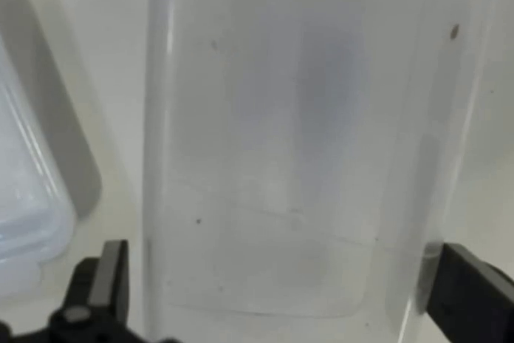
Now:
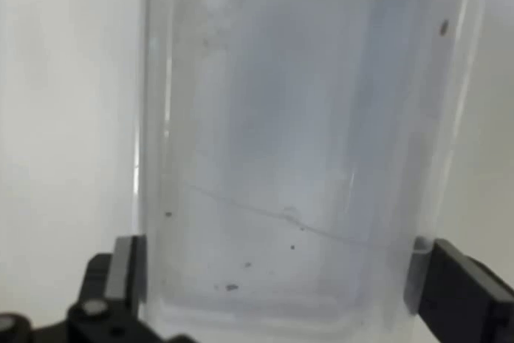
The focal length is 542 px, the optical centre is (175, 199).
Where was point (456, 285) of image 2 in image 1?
on the gripper
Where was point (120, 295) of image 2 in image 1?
on the gripper
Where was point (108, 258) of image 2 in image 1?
on the gripper
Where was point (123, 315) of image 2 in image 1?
on the gripper
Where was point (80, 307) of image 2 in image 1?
on the gripper
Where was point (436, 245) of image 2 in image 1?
on the gripper
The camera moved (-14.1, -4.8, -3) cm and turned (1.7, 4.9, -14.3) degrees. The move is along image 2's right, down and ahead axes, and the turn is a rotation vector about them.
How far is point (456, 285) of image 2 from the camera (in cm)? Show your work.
Same point in image 1: it moves with the camera, so can't triangulate
Estimated depth ~ 14.0 cm
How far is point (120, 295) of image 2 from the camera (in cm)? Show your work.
Same point in image 1: it moves with the camera, so can't triangulate
Estimated depth ~ 12.5 cm
